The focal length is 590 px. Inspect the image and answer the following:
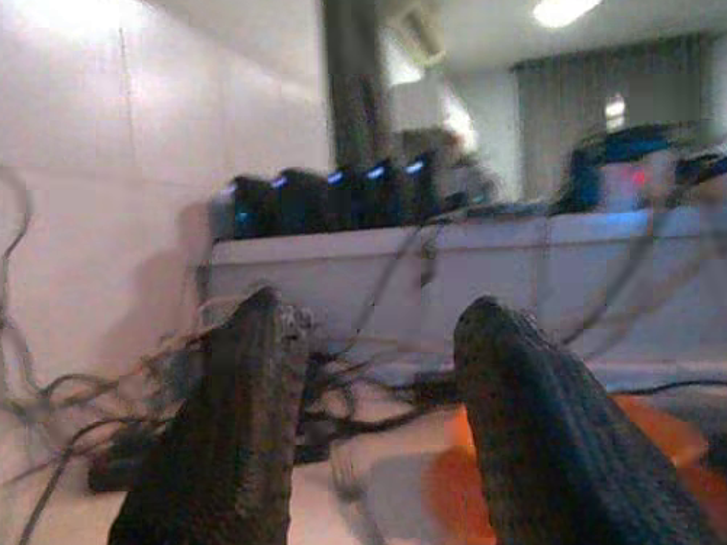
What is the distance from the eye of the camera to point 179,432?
6.9cm

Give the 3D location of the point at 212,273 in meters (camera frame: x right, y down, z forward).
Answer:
(-0.253, 0.002, 0.971)

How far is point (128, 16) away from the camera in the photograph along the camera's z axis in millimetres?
852

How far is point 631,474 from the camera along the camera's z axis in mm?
62

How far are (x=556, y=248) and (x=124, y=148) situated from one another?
611mm

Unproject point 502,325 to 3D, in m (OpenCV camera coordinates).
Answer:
(0.021, 0.008, 0.090)

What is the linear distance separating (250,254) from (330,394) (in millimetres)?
268

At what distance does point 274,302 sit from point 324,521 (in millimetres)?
448

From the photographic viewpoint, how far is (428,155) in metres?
0.886

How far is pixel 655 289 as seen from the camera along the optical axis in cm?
73.4

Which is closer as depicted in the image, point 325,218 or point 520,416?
point 520,416

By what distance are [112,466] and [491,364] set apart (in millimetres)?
593

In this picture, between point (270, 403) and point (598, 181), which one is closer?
point (270, 403)

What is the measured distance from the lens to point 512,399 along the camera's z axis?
7.7 cm

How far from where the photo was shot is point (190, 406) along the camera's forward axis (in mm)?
73

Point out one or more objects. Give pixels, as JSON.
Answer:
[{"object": "bowl", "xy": [650, 429]}]

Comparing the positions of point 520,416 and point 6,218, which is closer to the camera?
point 520,416

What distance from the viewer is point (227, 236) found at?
995 millimetres
